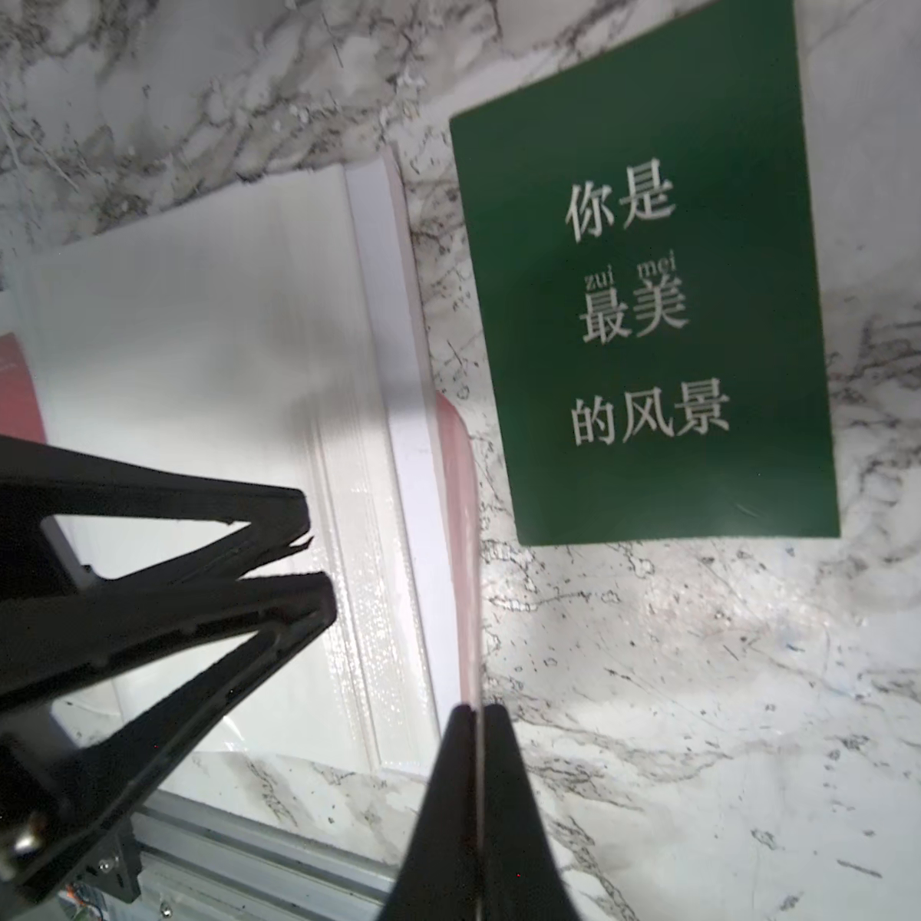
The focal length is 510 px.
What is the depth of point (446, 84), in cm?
17.3
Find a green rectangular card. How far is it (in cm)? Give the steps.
Location: (634, 183)
Endpoints: (479, 294), (814, 264)
Apparent span = sqrt((814 - 479)^2 + (294 - 264)^2) = 336 px
Actual span: about 10.0 cm
Depth = focal length * actual span / apparent span = 510 * 10.0 / 336 = 15.2 cm
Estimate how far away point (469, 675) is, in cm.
20.6
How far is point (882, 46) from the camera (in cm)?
12.7
